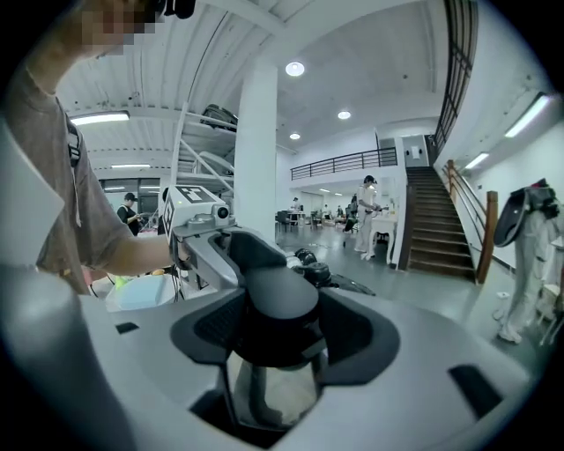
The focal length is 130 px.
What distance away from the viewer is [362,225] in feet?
8.120

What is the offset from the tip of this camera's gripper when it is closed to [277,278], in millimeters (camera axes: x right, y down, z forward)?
(2, 3, 23)

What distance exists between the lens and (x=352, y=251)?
8.726 ft

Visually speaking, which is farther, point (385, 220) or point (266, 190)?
point (385, 220)

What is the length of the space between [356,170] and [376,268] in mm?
5045

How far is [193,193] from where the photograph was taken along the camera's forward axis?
18.4 centimetres

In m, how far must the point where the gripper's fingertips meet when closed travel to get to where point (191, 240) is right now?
0.107

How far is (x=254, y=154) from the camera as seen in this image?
88.4cm

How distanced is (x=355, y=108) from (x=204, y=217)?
22.496ft

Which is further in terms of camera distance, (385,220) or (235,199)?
(385,220)

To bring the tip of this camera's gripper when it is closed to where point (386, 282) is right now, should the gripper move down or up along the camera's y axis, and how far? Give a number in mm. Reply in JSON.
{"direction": "down", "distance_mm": 715}

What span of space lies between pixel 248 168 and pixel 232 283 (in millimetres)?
912

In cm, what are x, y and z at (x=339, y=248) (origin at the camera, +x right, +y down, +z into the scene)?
(133.0, 57.8, 288.2)

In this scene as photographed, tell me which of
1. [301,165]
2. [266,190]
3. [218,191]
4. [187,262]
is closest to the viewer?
[187,262]

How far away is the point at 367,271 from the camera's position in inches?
68.11

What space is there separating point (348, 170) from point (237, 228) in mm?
6714

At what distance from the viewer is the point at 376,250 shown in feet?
8.399

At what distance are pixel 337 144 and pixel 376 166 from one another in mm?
2350

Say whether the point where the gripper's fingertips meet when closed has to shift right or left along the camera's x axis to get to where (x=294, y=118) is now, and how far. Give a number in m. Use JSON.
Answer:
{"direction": "right", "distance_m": 0.612}

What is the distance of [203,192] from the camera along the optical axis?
204 millimetres

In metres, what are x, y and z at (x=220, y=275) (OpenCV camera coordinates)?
(-0.052, 0.044, 0.103)

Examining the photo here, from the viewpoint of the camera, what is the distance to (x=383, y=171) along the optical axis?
14.655 feet

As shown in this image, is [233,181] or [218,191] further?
[218,191]

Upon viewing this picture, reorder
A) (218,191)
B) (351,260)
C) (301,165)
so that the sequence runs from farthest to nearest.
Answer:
1. (301,165)
2. (351,260)
3. (218,191)

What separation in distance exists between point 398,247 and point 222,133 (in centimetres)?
264.2

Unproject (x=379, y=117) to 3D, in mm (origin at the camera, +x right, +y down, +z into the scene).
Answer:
(4182, -4566, 3994)

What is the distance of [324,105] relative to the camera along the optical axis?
4.288 metres
